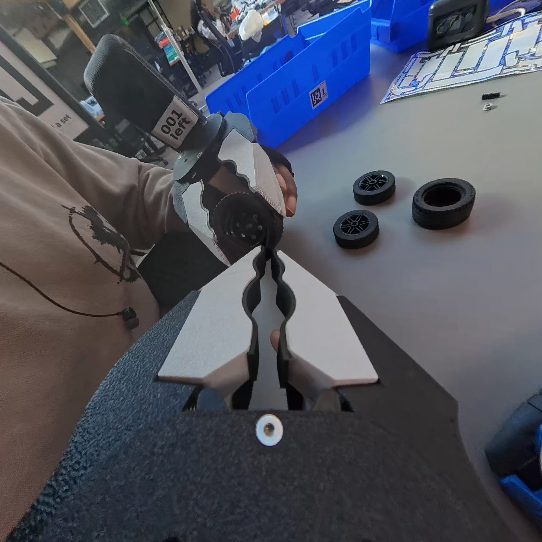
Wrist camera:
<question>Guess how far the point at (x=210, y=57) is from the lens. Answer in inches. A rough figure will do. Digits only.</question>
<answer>158</answer>
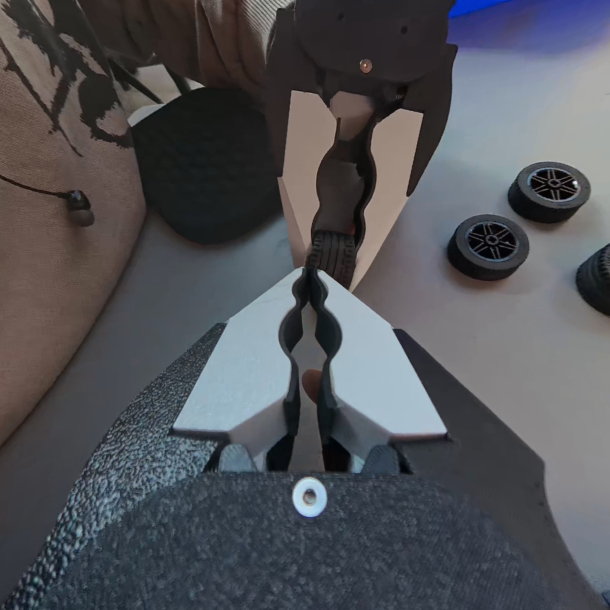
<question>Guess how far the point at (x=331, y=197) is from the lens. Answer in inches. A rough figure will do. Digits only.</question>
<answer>9</answer>
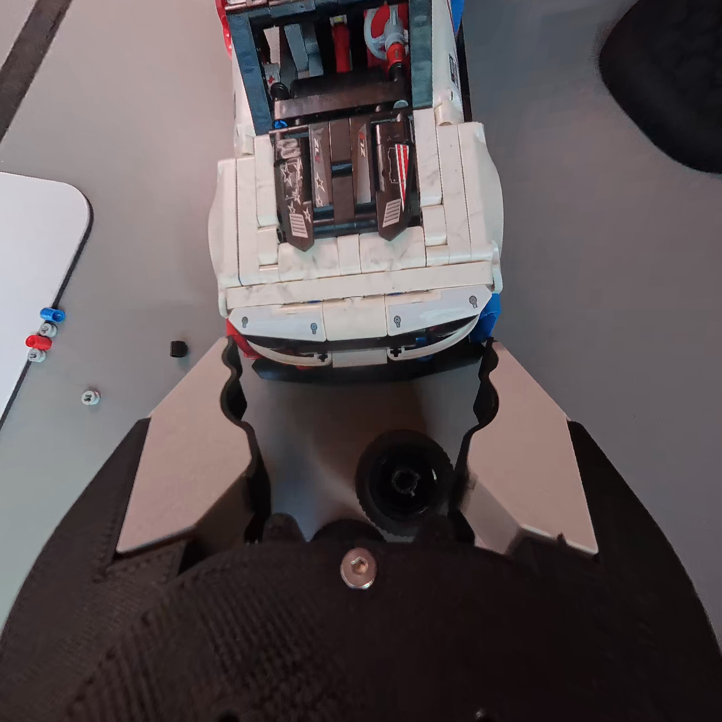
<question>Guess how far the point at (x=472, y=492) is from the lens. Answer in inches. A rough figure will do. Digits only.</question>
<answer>3</answer>
